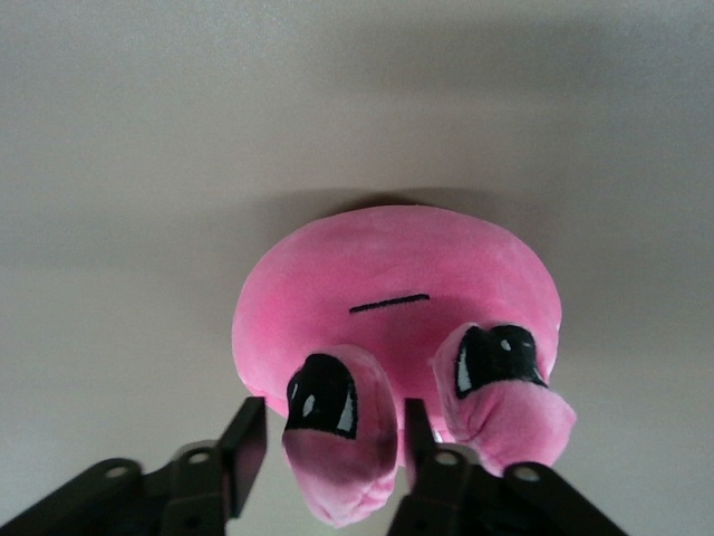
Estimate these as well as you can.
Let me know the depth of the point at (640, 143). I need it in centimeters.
26.3

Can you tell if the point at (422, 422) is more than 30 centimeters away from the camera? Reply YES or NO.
NO

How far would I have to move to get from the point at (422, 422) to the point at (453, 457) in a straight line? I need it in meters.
0.024

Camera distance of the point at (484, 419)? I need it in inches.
5.4

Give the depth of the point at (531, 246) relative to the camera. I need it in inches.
11.7

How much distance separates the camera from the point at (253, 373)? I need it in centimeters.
21.7

